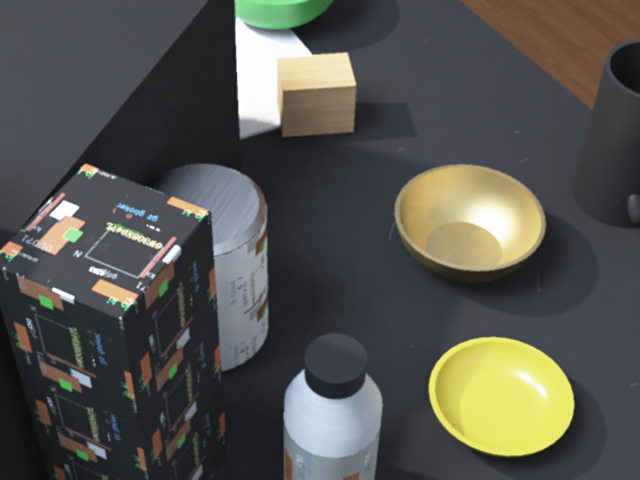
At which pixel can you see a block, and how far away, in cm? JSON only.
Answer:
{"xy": [315, 94], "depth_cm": 78.4}

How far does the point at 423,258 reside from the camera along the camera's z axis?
68.7 cm

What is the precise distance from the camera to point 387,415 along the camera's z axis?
642mm

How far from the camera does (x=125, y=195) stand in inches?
19.08

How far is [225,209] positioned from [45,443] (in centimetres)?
15.6

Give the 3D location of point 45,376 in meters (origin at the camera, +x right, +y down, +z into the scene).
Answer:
(-0.126, 0.062, 0.500)

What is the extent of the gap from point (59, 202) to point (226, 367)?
0.205m

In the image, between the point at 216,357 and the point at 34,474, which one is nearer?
the point at 216,357

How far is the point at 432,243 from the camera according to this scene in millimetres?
735

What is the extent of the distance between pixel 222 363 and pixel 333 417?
0.141 m

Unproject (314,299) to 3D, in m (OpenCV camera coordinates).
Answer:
(-0.004, 0.038, 0.703)

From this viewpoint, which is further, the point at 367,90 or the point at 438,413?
the point at 367,90

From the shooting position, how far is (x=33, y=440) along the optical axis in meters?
0.580

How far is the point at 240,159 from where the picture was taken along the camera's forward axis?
0.769 m

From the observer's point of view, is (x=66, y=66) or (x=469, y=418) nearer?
(x=66, y=66)

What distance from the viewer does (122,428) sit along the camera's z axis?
1.635 ft

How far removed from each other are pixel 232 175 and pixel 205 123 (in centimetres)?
7.9

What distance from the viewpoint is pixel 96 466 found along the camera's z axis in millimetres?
539
